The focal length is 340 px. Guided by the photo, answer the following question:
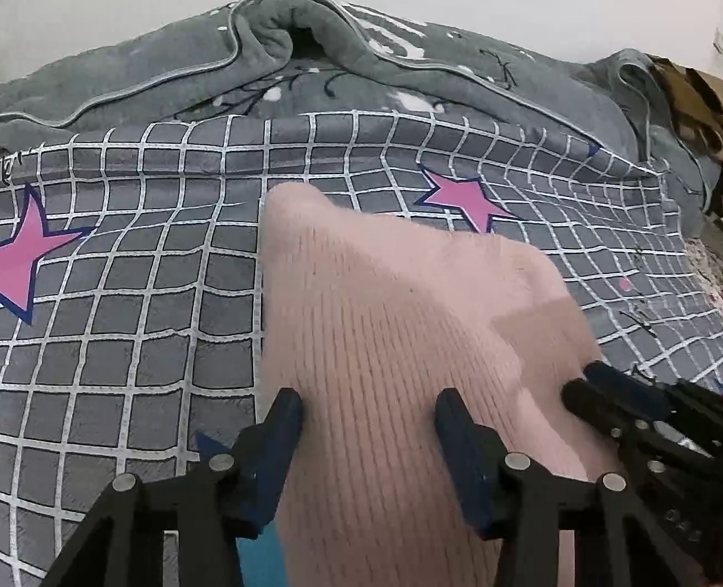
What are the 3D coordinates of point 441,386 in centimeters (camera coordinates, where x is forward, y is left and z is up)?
(12.7, -3.1, -3.6)

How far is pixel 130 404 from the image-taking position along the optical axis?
0.15 metres

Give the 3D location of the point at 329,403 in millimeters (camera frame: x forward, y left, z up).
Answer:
(120, 12, -40)

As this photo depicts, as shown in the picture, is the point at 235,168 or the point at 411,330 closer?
the point at 411,330

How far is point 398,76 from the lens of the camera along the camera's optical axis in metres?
0.34

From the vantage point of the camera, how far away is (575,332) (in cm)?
17.6

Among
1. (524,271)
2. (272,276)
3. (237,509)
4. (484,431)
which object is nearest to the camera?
(237,509)

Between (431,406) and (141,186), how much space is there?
0.32 meters

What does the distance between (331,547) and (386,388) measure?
2.46 inches

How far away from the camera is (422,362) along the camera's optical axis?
5.33 inches

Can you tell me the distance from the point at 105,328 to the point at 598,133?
625 mm

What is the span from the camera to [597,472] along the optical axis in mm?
109

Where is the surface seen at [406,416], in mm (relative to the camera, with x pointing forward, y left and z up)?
(116, -16, -44)

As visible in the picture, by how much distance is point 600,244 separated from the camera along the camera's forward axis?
335mm

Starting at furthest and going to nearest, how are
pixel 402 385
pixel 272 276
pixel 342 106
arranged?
1. pixel 342 106
2. pixel 272 276
3. pixel 402 385

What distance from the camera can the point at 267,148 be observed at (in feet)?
0.96

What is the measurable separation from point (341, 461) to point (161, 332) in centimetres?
15.1

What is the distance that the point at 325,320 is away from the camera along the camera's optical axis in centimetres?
14.8

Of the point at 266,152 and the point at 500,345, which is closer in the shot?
the point at 500,345

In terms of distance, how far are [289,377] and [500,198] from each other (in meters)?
0.33

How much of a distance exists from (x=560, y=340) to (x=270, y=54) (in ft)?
1.25

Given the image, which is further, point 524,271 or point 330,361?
point 524,271

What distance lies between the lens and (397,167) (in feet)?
1.16
